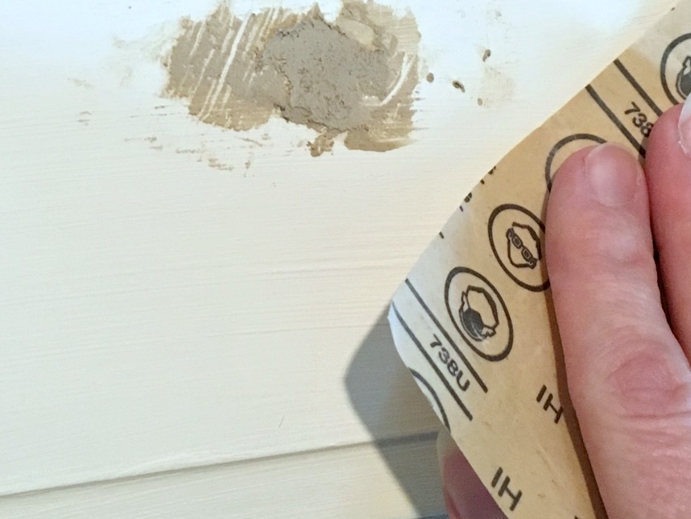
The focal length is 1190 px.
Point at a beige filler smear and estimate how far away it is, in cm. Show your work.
Position in the image: (303, 72)
Opposite edges: (164, 64), (416, 79)
Size in pixels = √((416 - 164)² + (79 - 64)²) = 252 px
Real size ≈ 3.9 cm
Distance = focal length × real size / size in pixels = 1190 × 3.9 / 252 = 18.4 cm
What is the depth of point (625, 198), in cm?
16.7
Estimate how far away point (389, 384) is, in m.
0.178
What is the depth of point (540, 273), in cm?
16.8
